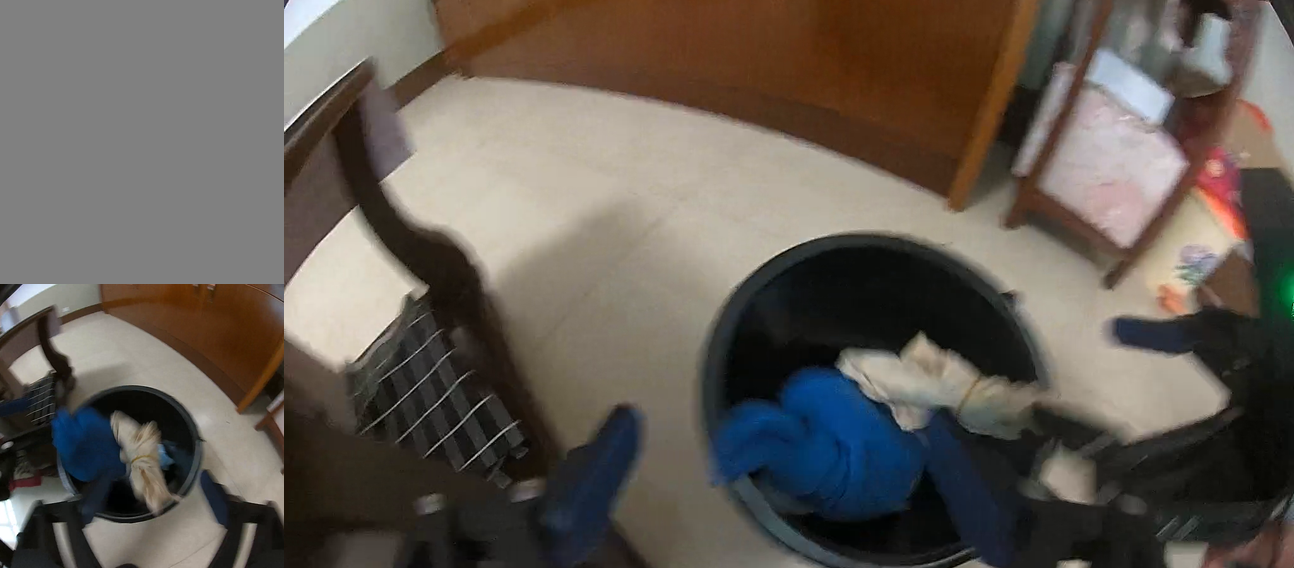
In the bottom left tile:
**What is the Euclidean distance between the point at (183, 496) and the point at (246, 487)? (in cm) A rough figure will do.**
40

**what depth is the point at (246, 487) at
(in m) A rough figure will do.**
0.35

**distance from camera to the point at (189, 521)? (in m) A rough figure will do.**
0.32

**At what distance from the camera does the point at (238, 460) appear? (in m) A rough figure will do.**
0.40

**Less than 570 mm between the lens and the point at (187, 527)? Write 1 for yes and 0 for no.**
1

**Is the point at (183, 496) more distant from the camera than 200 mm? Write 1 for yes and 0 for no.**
0

